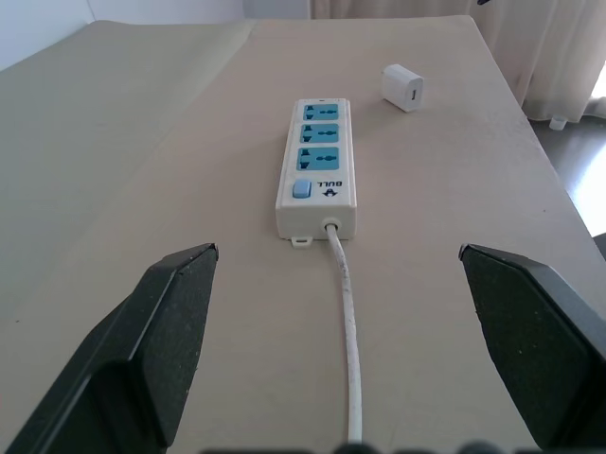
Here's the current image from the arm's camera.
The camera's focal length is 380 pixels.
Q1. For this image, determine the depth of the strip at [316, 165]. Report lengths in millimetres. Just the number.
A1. 281

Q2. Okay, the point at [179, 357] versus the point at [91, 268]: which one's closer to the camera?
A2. point at [179, 357]

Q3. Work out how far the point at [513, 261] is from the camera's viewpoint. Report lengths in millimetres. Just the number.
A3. 79

